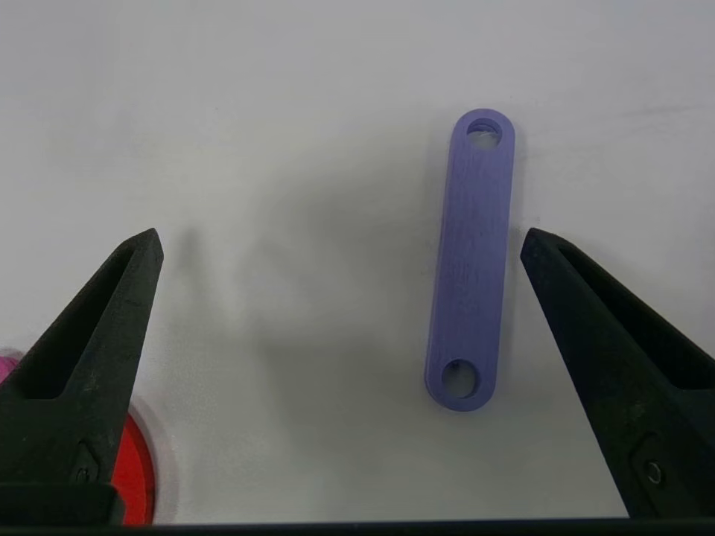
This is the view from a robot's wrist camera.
Which of pixel x=163, y=46 and pixel x=310, y=388 is at the greater distance from the camera?
Answer:
pixel x=163, y=46
Is the camera more than 3.4 inches away from pixel x=110, y=132? Return a boolean.
Answer:
true
From where this photo was taken, how far away is pixel x=398, y=28? Round it.
Answer:
7 inches
What's the depth to pixel x=145, y=212? Round it.
Answer:
6 inches
Compute the norm of the vector from pixel x=310, y=388 to pixel x=398, y=28. Round it.
Answer:
5 inches
What depth does the camera see pixel x=229, y=100 at? Round it.
Answer:
6 inches
